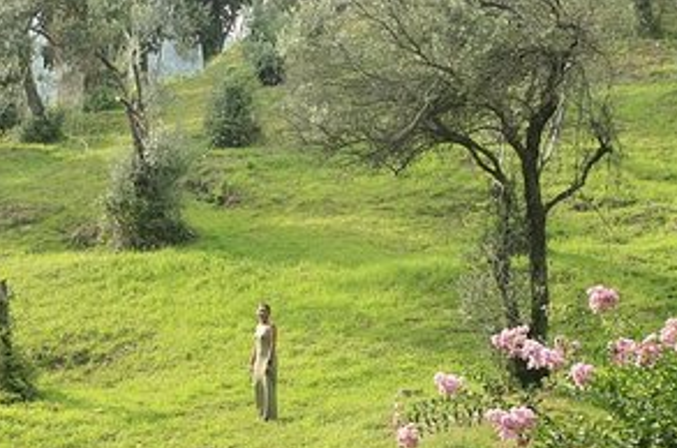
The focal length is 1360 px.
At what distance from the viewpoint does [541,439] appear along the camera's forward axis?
904cm

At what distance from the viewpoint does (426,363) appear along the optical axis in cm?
2338

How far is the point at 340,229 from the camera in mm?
32833

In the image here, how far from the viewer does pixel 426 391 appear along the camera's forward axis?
21.7m

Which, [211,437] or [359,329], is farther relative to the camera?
[359,329]

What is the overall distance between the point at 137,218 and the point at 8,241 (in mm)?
4434

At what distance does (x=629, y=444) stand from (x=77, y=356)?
18.6m

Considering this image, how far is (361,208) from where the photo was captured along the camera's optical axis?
3486 cm

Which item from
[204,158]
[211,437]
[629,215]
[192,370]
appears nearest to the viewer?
[211,437]

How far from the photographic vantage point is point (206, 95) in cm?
5008

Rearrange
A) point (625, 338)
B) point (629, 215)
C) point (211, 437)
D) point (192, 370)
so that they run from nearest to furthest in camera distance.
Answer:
point (625, 338), point (211, 437), point (192, 370), point (629, 215)

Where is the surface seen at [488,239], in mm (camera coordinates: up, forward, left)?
(-252, 22553, -2486)

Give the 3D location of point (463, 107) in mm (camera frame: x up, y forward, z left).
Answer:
(1875, 21991, -2007)

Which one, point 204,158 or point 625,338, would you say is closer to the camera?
point 625,338

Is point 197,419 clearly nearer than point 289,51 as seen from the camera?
Yes

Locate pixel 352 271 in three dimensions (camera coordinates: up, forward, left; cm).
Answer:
(-102, 2912, -30)

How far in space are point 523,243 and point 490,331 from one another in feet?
9.79

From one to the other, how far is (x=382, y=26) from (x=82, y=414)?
811 cm

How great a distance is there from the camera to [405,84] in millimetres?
21987

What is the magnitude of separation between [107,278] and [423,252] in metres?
7.04

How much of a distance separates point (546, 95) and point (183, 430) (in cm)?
780

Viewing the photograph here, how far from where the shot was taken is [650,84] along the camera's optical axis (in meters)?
42.6

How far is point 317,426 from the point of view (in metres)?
20.7
